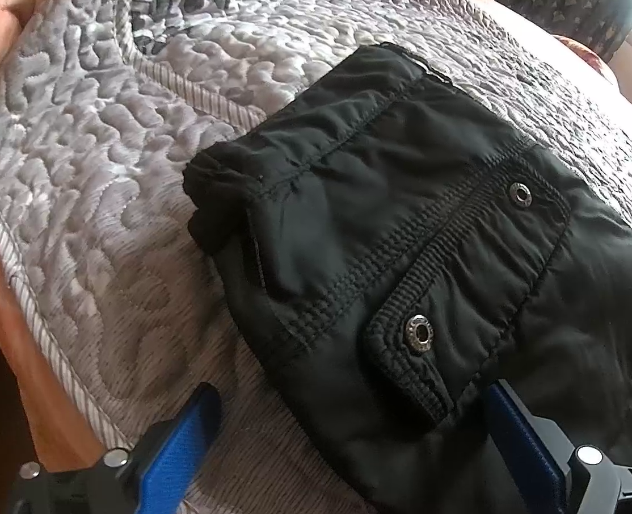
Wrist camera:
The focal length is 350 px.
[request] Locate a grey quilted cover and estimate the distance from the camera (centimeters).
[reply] (x=85, y=195), 14.4 centimetres
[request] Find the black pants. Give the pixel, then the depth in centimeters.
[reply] (x=426, y=263), 11.4 centimetres
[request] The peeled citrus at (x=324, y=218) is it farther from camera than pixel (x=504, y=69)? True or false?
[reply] I don't see any peeled citrus in this image.
